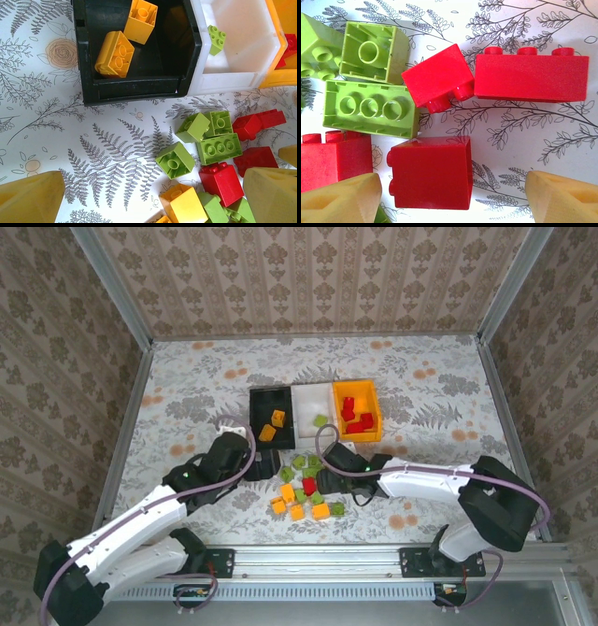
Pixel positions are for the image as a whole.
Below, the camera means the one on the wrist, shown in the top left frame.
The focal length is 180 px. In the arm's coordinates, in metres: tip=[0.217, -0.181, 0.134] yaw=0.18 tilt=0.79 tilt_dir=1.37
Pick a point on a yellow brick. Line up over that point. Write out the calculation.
Yellow brick: at (188, 204)
Spot straight below the gripper: (115, 169)
Offset right in the picture ≈ 0.073 m
Offset up in the picture ≈ -0.036 m
Picture right, in the arm's axes = (cos(yaw), sin(yaw)) = (cos(0.18), sin(0.18)) = (0.984, 0.179)
Picture up, in the arm's axes = (-sin(yaw), cos(yaw)) = (-0.179, 0.984)
Move = offset right × picture right + offset up × picture up = 0.073 × (0.984, 0.179) + (-0.036) × (-0.179, 0.984) = (0.078, -0.022) m
New position = tip + move = (0.217, -0.181) + (0.078, -0.022) = (0.295, -0.203) m
Distance to move = √(0.078² + (-0.022)²) = 0.081 m
Lined up already (within 0.02 m)? 0.081 ≥ 0.02, so no
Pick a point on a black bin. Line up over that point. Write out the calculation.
Black bin: at (139, 87)
Spot straight below the gripper: (115, 169)
Offset right in the picture ≈ 0.015 m
Offset up in the picture ≈ 0.085 m
Picture right, in the arm's axes = (cos(yaw), sin(yaw)) = (cos(0.18), sin(0.18)) = (0.984, 0.179)
Picture up, in the arm's axes = (-sin(yaw), cos(yaw)) = (-0.179, 0.984)
Move = offset right × picture right + offset up × picture up = 0.015 × (0.984, 0.179) + 0.085 × (-0.179, 0.984) = (0.000, 0.086) m
New position = tip + move = (0.217, -0.181) + (0.000, 0.086) = (0.217, -0.095) m
Distance to move = √(0.000² + 0.086²) = 0.086 m
Lined up already (within 0.02 m)? 0.086 ≥ 0.02, so no
